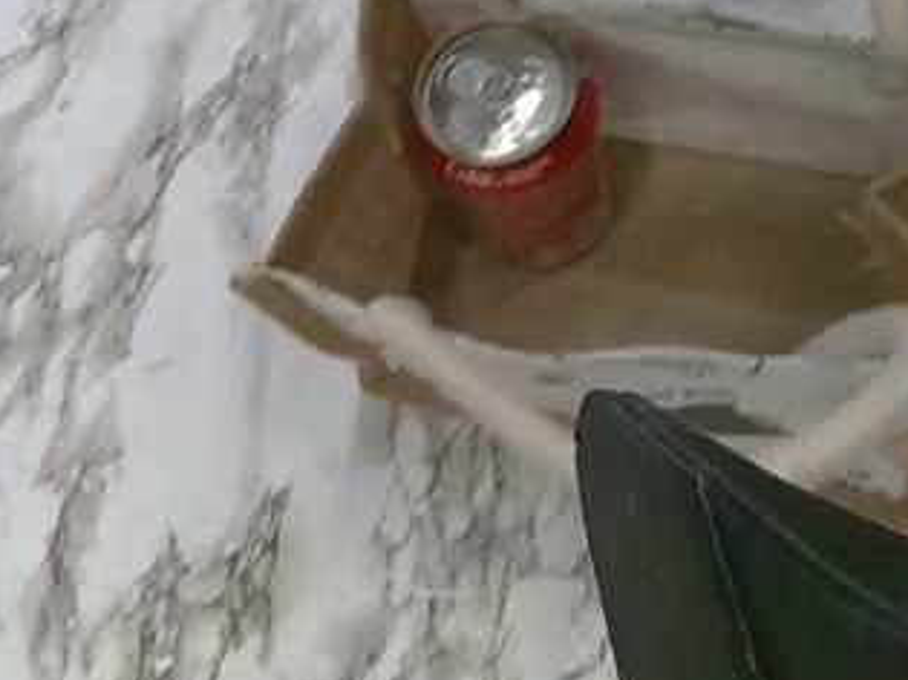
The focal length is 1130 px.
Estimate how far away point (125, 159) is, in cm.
55.4
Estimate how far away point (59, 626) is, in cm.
49.7
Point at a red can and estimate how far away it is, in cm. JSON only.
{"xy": [508, 105], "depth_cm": 37.4}
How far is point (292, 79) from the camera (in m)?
0.537
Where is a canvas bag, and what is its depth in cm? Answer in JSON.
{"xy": [808, 182], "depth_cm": 44.6}
